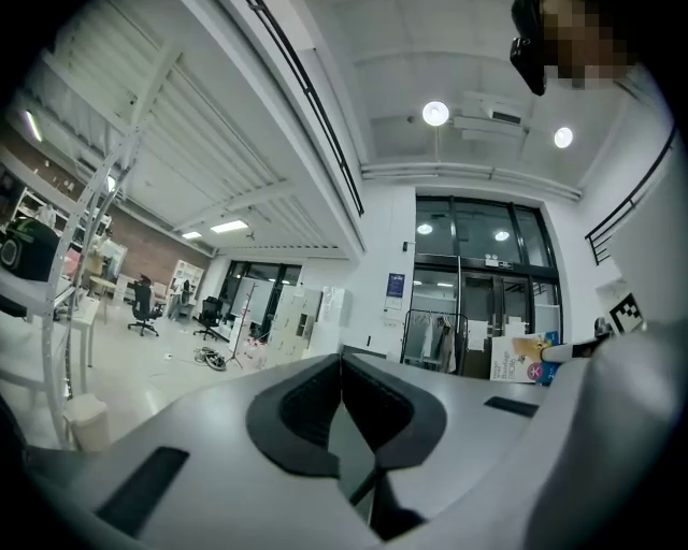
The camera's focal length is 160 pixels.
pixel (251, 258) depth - 14.0 ft
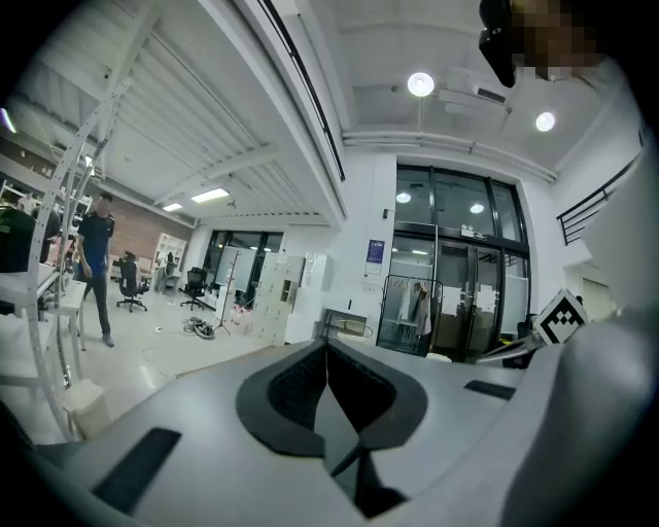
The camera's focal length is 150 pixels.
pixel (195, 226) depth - 14.1 ft
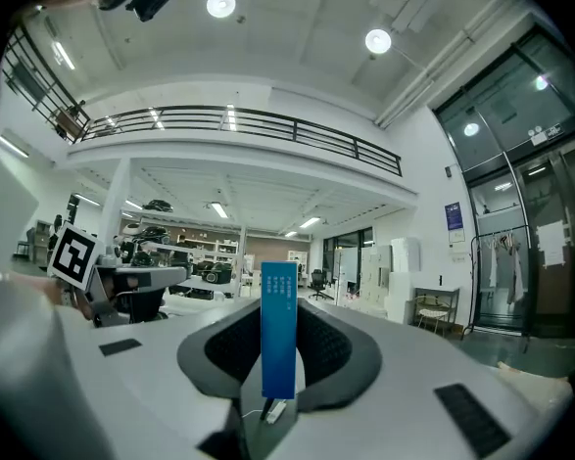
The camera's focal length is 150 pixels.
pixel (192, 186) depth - 9.2 ft
